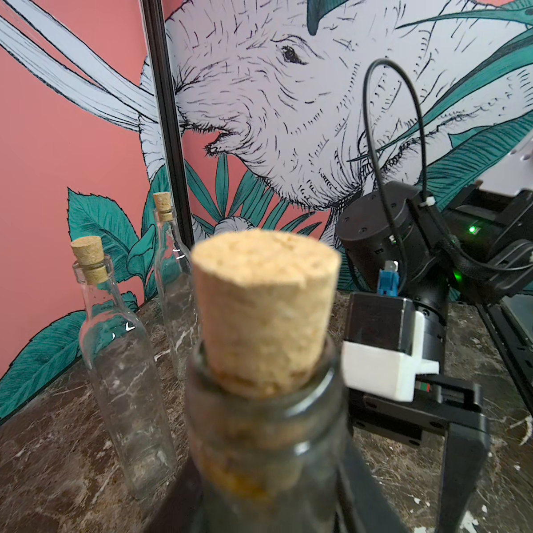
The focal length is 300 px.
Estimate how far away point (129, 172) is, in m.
0.673
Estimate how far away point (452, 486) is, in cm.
16.0
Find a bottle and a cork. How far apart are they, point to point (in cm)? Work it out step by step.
Bottle: at (117, 348), depth ≈ 26.6 cm
Cork: at (87, 247), depth ≈ 24.4 cm
Gap in the image plane ≈ 8.5 cm
Depth gap = 26.6 - 24.4 = 2.2 cm
Total distance = √(gap in the image plane² + depth gap²) = √(8.5² + 2.2²) = 8.8 cm
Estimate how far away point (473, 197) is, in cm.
26.8
